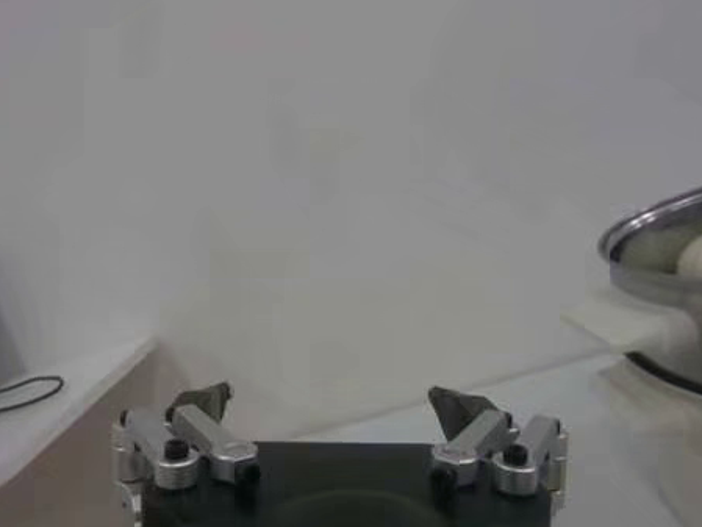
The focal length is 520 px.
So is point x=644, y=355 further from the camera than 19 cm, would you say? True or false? True
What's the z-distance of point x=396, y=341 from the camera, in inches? ~27.8 in
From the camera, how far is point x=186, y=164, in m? ~0.673 m
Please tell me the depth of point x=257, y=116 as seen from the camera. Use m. ~0.657 m
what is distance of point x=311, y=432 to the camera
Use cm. ~72.9 cm
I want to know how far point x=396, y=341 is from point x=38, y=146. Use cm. ~56.0 cm
